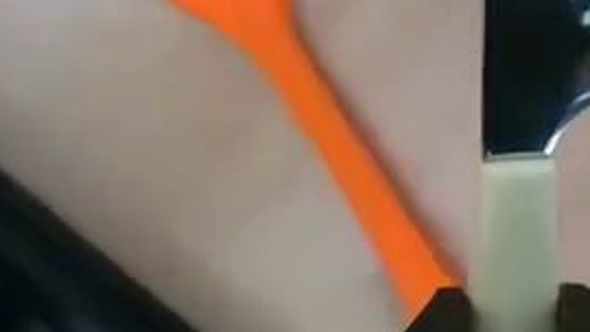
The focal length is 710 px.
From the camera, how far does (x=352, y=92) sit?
163mm

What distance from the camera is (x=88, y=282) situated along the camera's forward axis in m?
0.205

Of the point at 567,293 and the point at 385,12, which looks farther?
the point at 385,12

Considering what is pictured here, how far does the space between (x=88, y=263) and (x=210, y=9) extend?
0.078m

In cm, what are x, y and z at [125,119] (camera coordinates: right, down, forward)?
(-4.2, -1.2, 19.5)

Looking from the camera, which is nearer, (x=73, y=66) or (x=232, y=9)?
(x=232, y=9)

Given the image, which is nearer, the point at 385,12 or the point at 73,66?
the point at 385,12

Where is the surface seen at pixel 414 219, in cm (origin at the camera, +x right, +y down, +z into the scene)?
(2.9, 1.3, 17.1)

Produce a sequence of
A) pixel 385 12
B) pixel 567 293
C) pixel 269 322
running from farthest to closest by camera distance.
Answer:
1. pixel 269 322
2. pixel 385 12
3. pixel 567 293

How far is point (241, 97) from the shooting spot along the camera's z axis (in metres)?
0.175

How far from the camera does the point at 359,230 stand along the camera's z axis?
0.589 feet

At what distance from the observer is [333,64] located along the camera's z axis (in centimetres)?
16.2

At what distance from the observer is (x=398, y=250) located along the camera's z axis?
0.175m

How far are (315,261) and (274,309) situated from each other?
24mm

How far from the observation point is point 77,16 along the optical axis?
18.5 centimetres

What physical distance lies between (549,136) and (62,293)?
152 millimetres

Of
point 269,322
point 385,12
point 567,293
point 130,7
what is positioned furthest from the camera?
point 269,322

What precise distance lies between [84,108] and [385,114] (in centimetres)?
8.3

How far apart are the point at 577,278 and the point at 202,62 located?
10.4 centimetres

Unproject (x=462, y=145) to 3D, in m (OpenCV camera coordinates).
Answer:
(0.038, -0.005, 0.157)

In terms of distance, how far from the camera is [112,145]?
0.201 metres

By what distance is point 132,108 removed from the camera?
192mm

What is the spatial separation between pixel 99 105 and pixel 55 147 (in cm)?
2.3
